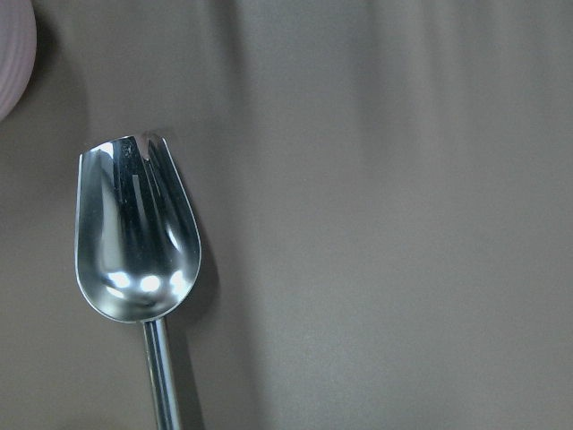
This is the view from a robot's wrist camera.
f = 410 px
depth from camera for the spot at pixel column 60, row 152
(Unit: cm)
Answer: 34.7 cm.
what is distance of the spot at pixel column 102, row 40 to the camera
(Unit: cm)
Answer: Around 33.9 cm.
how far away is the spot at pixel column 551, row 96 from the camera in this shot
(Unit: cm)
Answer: That's 32.7 cm.
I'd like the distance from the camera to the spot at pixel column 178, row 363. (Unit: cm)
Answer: It's roughly 35.4 cm from the lens.
